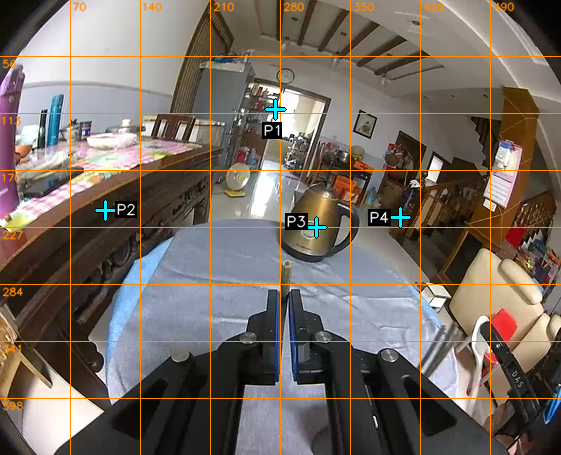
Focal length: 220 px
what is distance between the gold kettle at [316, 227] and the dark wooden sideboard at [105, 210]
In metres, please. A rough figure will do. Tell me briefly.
Roughly 0.5 metres in a straight line.
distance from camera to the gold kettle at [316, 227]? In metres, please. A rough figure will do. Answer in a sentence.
The gold kettle at [316, 227] sits about 0.6 metres away.
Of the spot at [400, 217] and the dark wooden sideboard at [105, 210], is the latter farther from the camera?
no
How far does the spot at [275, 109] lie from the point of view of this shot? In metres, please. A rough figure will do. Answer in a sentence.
The camera is 3.9 metres from the spot at [275, 109].
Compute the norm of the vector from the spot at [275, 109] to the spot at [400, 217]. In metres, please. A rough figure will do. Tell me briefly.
Around 3.2 metres.
